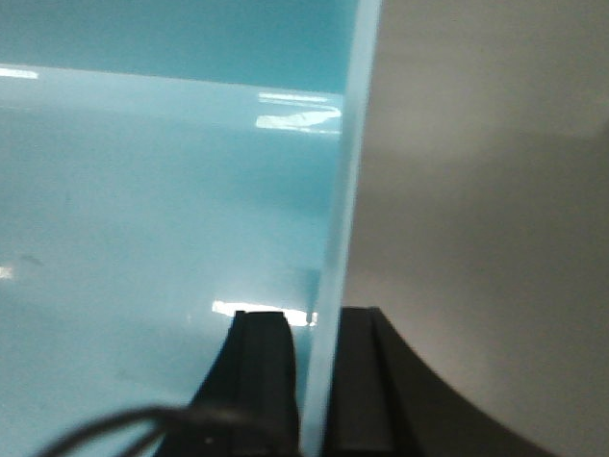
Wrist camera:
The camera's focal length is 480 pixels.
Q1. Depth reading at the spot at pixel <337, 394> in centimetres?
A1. 8.2 centimeters

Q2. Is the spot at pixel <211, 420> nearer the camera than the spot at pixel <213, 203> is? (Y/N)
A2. Y

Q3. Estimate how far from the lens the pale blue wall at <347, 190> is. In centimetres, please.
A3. 13.4 centimeters

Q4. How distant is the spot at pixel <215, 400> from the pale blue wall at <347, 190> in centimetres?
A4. 7.3 centimeters

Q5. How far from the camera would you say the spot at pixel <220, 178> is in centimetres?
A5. 20.5 centimeters

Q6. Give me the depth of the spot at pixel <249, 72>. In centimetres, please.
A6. 19.1 centimeters

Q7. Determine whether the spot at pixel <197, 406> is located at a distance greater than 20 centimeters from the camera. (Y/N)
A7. N

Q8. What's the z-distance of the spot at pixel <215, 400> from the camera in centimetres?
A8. 7.8 centimeters

